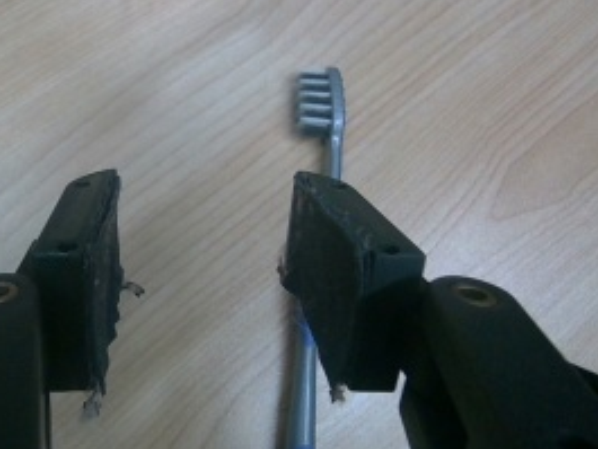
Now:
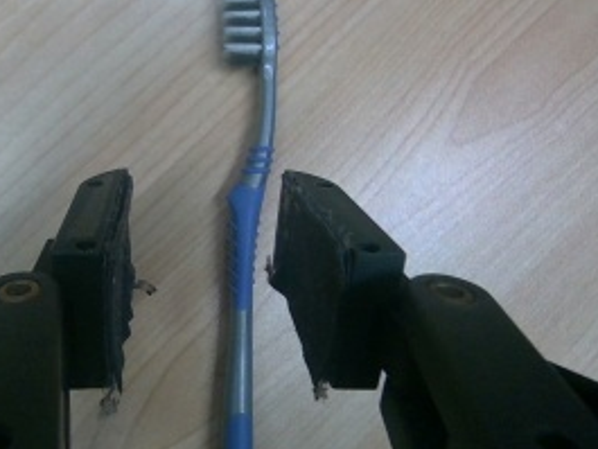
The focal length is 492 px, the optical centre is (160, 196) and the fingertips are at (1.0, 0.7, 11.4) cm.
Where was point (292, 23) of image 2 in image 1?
[354, 107]
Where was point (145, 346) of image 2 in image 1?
[214, 376]
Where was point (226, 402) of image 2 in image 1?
[290, 435]
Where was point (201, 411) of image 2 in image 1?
[265, 445]
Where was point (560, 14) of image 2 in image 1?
[580, 119]
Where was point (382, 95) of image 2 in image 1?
[430, 172]
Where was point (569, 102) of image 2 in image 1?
[593, 192]
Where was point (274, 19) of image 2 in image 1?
[342, 100]
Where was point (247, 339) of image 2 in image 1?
[311, 374]
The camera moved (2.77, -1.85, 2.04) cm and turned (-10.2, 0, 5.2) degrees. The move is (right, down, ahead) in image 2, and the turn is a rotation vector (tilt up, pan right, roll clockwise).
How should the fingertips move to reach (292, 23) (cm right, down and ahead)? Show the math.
Match in image 1: (354, 107)
Lens distortion: small
Corrected for the turn = (354, 107) rotated by (10.2, 0, -5.2) degrees = (351, -6)
Parallax in x = 351 - 292 = 59 px
Pixels from centre = 351 - 160 = 191 px
Depth = (focal length · move right - pixels from centre · move ahead) / parallax = (492 · 2.77 - 191 · 2.04) / 59 = (1362.84 - 389.64) / 59 = 973.2 / 59 = 16.5 cm
Right of the camera = (x - centre x) · depth / focal length = (292 - 160) · 16.5 / 492 = 4.4 cm
Down from the camera = (y - centre y) · depth / focal length = (23 - 196) · 16.5 / 492 = -5.8 cm
From the fingertips = (right, down, depth) - fingertips = (4.4, -5.8, 16.5) - (1.0, 0.7, 11.4) = (3.4, -6.5, 5.1) cm
Would the fingertips close on that exact spot? no
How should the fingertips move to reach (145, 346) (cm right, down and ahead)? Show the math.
Match in image 1: (214, 376)
Lens distortion: small
Corrected for the turn = (214, 376) rotated by (10.2, 0, -5.2) degrees = (223, 277)
Parallax in x = 223 - 145 = 78 px
Pixels from centre = 223 - 160 = 63 px
Depth = (focal length · move right - pixels from centre · move ahead) / parallax = (492 · 2.77 - 63 · 2.04) / 78 = (1362.84 - 128.52) / 78 = 1234.32 / 78 = 15.8 cm
Right of the camera = (x - centre x) · depth / focal length = (145 - 160) · 15.8 / 492 = -0.5 cm
Down from the camera = (y - centre y) · depth / focal length = (346 - 196) · 15.8 / 492 = 4.8 cm
From the fingertips = (right, down, depth) - fingertips = (-0.5, 4.8, 15.8) - (1.0, 0.7, 11.4) = (-1.5, 4.1, 4.4) cm
Would the fingertips close on that exact spot? no
